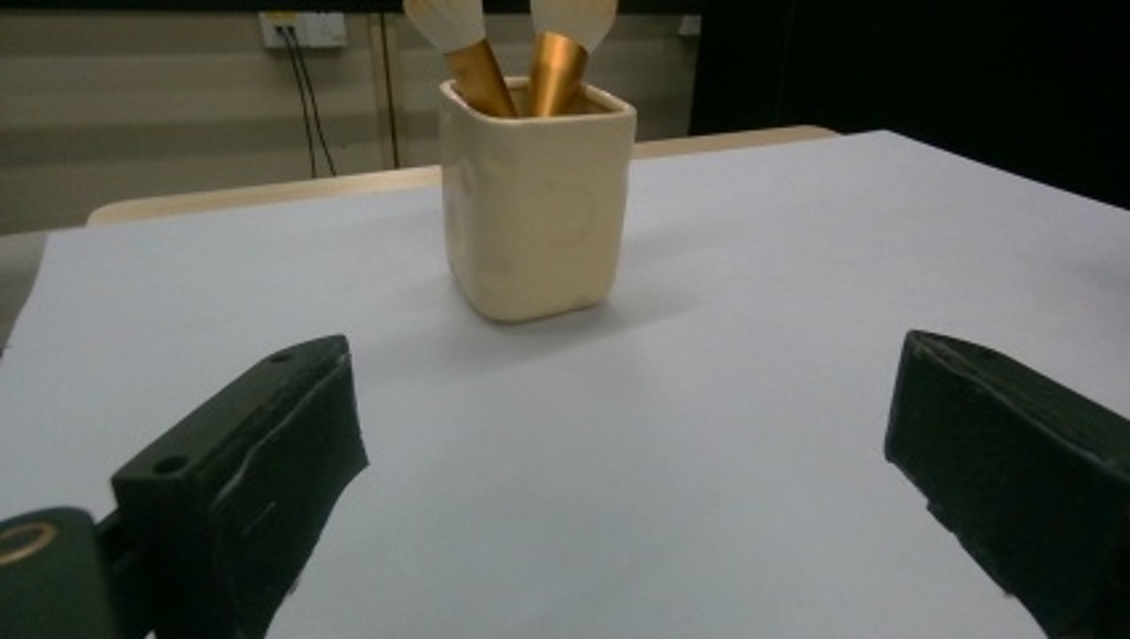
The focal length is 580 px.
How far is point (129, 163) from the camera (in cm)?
122.0
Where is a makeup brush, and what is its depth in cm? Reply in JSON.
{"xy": [475, 75], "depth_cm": 24.8}
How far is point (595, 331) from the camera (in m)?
0.31
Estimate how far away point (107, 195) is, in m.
1.23
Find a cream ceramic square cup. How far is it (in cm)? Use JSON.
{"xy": [534, 169], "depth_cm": 25.8}
